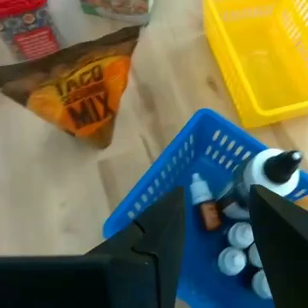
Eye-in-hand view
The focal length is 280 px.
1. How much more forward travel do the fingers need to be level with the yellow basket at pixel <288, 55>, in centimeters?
22.5 cm
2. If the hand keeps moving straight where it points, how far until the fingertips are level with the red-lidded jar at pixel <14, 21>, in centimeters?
12.5 cm
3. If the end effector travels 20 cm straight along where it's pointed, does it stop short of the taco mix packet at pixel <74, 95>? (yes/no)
No
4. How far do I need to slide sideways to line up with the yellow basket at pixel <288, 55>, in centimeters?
9.0 cm to the right
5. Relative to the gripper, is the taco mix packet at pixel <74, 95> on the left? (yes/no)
Yes
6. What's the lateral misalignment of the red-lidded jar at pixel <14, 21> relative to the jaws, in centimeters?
14.2 cm to the left
